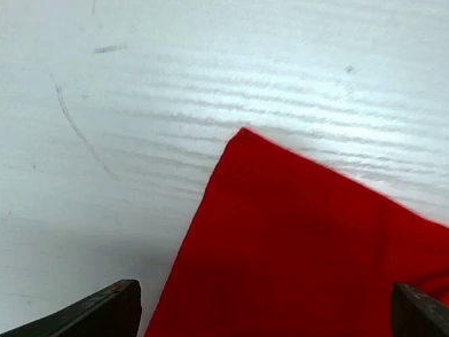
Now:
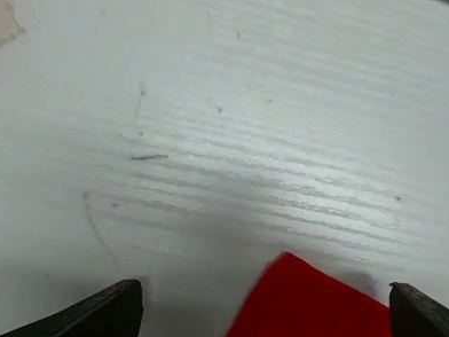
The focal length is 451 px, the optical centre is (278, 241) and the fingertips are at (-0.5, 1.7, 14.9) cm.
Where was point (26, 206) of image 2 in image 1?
[8, 105]
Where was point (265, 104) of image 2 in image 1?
out of view
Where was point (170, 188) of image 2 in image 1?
[132, 77]
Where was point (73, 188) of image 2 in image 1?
[46, 84]
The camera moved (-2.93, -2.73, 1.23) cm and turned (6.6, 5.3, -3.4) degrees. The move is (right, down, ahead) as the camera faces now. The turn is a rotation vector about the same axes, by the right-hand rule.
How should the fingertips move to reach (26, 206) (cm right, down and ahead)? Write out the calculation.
Match in image 1: (8, 105)
Lens distortion: small
Without the rotation = (8, 105) rotated by (-6.6, -5.3, 3.4) degrees = (-35, 136)
Shift in y = 136 - 206 = -70 px
Pixels from centre = 136 - 241 = -105 px
Depth = (focal length * move down - pixels from centre * move ahead) / shift = (451 * (-2.73) - (-105) * 1.23) / (-70) = (-1231.23 - (-129.15)) / (-70) = -1102.08 / (-70) = 15.7 cm
Right of the camera = (x - centre x) * depth / focal length = (26 - 278) * 15.7 / 451 = -8.8 cm
Down from the camera = (y - centre y) * depth / focal length = (206 - 241) * 15.7 / 451 = -1.2 cm
Offset = (right, down, depth) - fingertips = (-8.8, -1.2, 15.7) - (-0.5, 1.7, 14.9) = (-8.3, -2.9, 0.8) cm
Would the fingertips close on that exact spot? no
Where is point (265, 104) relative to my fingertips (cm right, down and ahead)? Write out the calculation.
Match in image 1: out of view, so can't triangulate
Estimated depth ≈ 15.7 cm
Right of the camera = (x - centre x) * depth / focal length = (265 - 278) * 15.7 / 451 = -0.5 cm
Down from the camera = (y - centre y) * depth / focal length = (104 - 241) * 15.7 / 451 = -4.8 cm
Offset = (right, down, depth) - fingertips = (-0.5, -4.8, 15.7) - (-0.5, 1.7, 14.9) = (0.0, -6.5, 0.8) cm
Would the fingertips close on that exact spot? no
